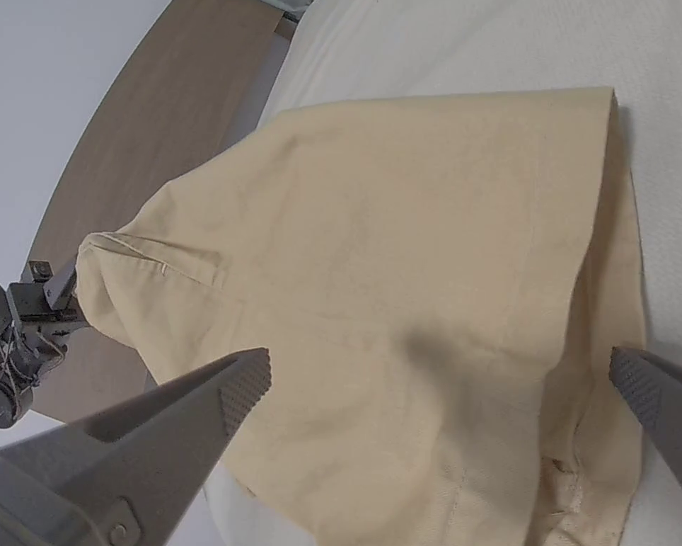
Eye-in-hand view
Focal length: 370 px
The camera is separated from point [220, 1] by 111 centimetres.
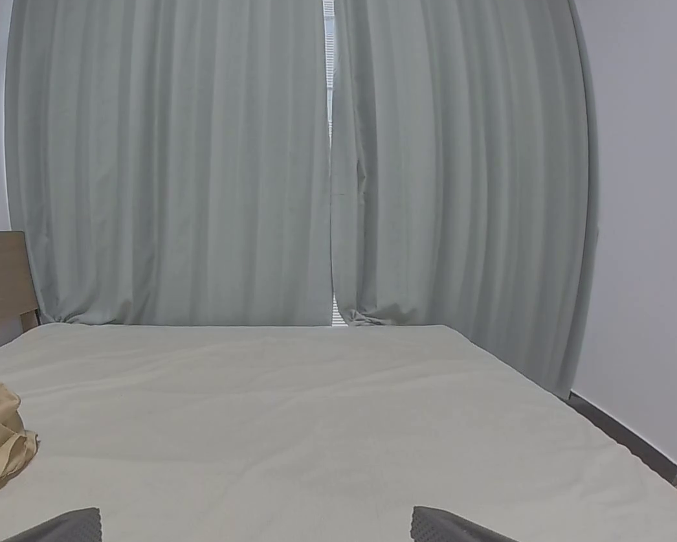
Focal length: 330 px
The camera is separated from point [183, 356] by 96 centimetres.
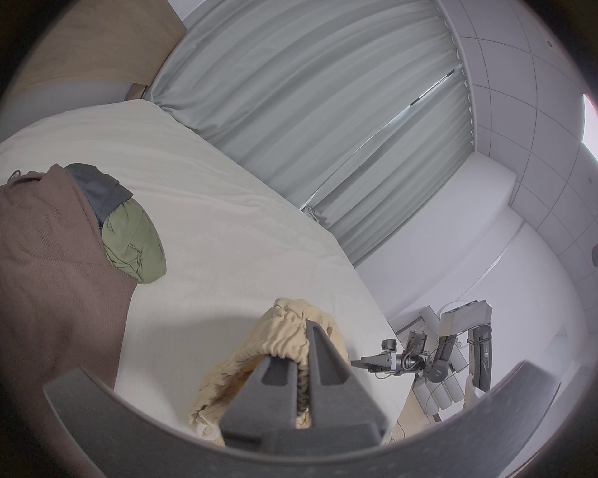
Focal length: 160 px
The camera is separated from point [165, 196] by 31 centimetres.
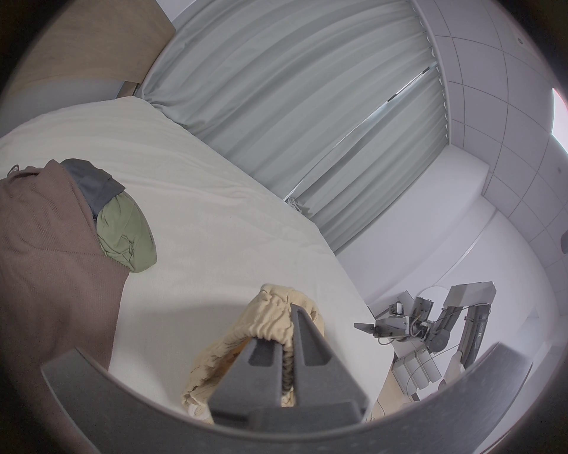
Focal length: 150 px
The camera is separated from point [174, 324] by 18 centimetres.
